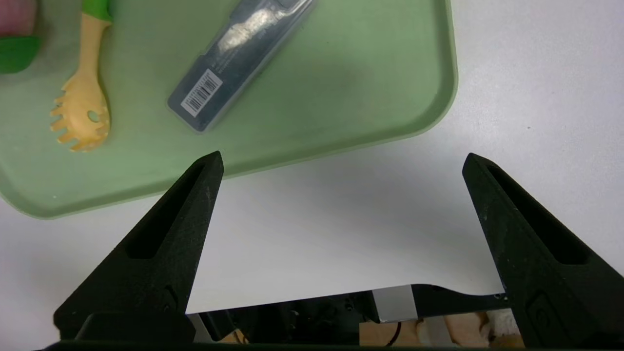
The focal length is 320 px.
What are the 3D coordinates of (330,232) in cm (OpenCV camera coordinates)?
(1.4, 4.7, 26.9)

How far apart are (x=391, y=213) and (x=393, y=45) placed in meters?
0.12

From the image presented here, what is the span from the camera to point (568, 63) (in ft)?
0.65

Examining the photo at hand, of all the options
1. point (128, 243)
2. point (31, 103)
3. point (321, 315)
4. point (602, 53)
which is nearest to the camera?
point (128, 243)

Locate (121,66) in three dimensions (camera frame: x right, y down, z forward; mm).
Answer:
(-140, -81, 228)

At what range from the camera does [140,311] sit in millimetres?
62

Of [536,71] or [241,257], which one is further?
[241,257]

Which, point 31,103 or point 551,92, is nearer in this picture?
point 551,92

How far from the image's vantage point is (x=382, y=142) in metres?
0.23

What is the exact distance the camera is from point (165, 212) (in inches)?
3.46

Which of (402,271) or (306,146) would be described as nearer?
(306,146)

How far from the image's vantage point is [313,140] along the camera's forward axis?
0.771ft

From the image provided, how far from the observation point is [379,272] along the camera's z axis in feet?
0.92

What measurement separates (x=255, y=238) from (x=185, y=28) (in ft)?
0.57

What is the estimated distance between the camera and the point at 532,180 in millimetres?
230

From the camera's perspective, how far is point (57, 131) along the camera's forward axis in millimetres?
255

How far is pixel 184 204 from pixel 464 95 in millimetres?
195

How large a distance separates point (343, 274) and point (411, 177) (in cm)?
10.9

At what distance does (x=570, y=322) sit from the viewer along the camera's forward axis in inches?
2.56

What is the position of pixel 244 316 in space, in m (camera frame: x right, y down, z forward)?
(-0.098, 0.195, 0.443)

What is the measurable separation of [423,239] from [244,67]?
0.19 meters

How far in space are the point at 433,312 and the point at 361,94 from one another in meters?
0.34

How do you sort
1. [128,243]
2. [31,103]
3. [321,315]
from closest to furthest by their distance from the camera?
[128,243]
[31,103]
[321,315]
